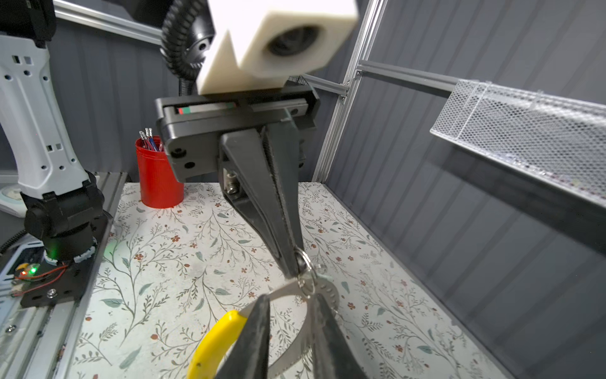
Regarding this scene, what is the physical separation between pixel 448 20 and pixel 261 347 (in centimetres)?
77.8

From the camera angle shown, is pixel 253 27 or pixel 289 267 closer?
pixel 253 27

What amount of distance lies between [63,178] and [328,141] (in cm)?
79.4

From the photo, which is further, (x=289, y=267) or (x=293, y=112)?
(x=293, y=112)

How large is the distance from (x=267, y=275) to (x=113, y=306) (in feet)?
0.896

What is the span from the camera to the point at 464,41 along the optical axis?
51.8 cm

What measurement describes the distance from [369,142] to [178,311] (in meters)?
0.721

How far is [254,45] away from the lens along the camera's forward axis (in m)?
0.066

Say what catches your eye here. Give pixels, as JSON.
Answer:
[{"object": "small metal ring", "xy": [306, 278]}]

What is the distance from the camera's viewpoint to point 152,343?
32.7cm

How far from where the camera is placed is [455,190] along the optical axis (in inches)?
21.24

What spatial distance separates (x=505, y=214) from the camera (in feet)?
1.501

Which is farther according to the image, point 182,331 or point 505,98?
point 505,98

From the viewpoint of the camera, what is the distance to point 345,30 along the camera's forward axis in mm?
71

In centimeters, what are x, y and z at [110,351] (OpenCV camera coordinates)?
(-26.1, 22.6, 30.6)

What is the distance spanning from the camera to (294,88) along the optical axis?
144 mm

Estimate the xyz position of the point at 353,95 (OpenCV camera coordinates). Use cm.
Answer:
(24.0, -32.6, 83.3)

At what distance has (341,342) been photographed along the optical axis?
0.066 m
